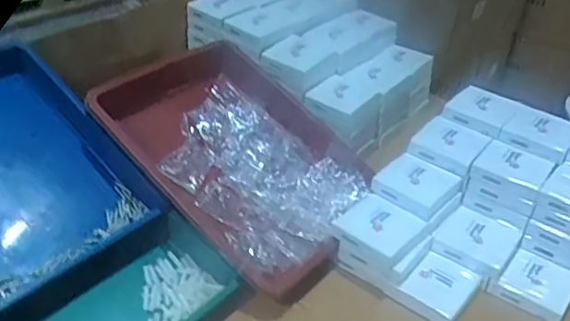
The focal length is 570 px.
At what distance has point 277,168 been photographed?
77.1 cm

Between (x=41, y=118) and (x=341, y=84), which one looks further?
(x=341, y=84)

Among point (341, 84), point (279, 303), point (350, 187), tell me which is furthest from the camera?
point (341, 84)

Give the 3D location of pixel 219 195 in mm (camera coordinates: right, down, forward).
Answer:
(-84, 44, 726)

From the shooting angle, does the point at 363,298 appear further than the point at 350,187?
No

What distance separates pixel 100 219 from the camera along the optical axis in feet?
2.211

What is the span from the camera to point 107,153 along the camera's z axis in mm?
715

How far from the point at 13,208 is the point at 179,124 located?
22.6 centimetres

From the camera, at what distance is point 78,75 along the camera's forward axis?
933 millimetres

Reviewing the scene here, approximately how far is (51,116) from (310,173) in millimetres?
344

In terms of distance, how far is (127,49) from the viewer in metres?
0.937

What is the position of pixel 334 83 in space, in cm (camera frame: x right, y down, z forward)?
(7.4, -11.5, 85.1)

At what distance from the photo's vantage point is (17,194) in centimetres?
66.9

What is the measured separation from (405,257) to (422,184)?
10.4cm

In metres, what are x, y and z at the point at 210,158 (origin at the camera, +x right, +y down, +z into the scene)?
(-0.097, -0.003, 0.748)

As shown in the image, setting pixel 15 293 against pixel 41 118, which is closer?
pixel 15 293

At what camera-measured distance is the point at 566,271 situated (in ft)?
2.258

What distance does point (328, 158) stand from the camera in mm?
803

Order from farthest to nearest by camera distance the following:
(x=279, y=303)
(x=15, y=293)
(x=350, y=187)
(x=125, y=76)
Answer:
(x=125, y=76) → (x=350, y=187) → (x=279, y=303) → (x=15, y=293)

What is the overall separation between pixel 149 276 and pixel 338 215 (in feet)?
0.805

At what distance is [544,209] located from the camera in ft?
2.265

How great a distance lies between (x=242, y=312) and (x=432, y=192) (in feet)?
0.894

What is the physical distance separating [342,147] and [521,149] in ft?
0.768
